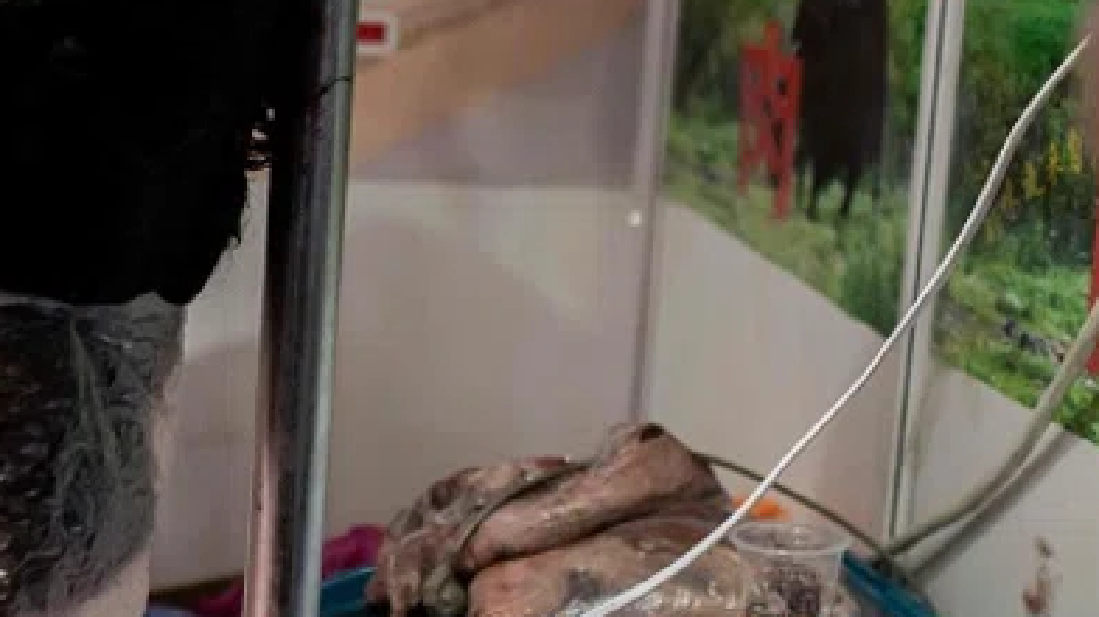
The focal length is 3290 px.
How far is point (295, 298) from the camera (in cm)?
183.7
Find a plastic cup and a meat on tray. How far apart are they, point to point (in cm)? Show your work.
Plastic cup: pixel (789, 604), depth ≈ 242.1 cm
Meat on tray: pixel (573, 551), depth ≈ 253.7 cm
Gap across the image ≈ 14.7 cm
Depth gap = 253.7 − 242.1 = 11.6 cm
Total distance = √(gap across the image² + depth gap²) = √(14.7² + 11.6²) = 18.7 cm
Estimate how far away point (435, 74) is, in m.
3.330
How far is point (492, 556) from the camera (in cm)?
257.6
